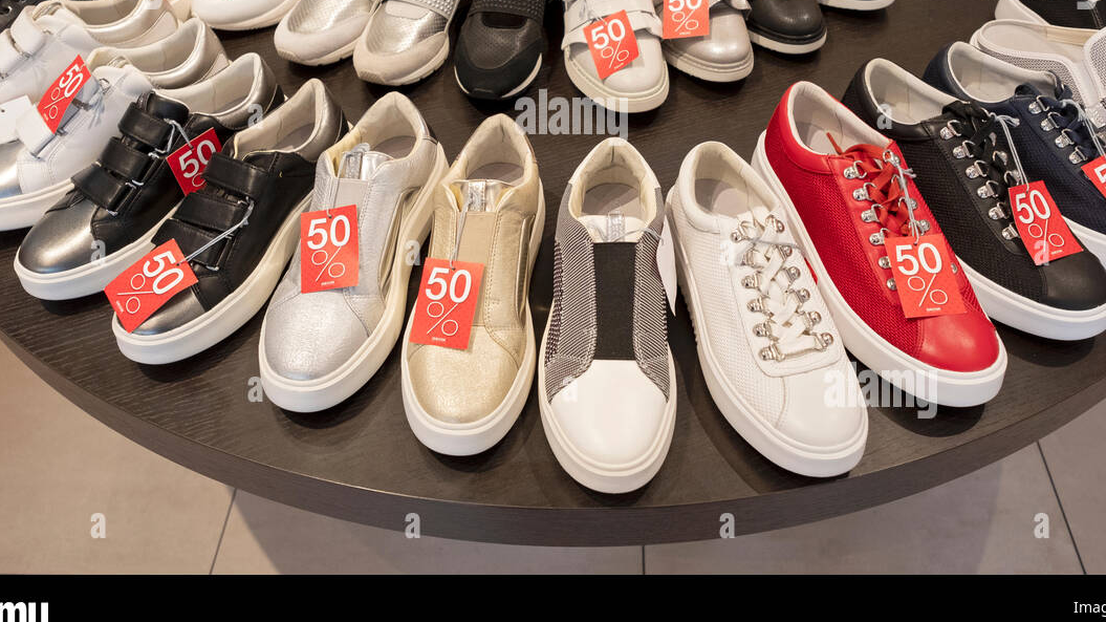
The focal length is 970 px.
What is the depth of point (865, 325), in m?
0.651
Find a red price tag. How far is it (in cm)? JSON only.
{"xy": [447, 303], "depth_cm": 63.5}
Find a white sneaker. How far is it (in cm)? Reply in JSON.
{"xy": [613, 346], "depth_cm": 62.4}
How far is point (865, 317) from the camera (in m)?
0.654
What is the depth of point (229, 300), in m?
0.666
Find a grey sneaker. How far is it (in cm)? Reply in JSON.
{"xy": [388, 252], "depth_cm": 68.7}
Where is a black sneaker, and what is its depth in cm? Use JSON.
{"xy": [238, 228], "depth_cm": 67.8}
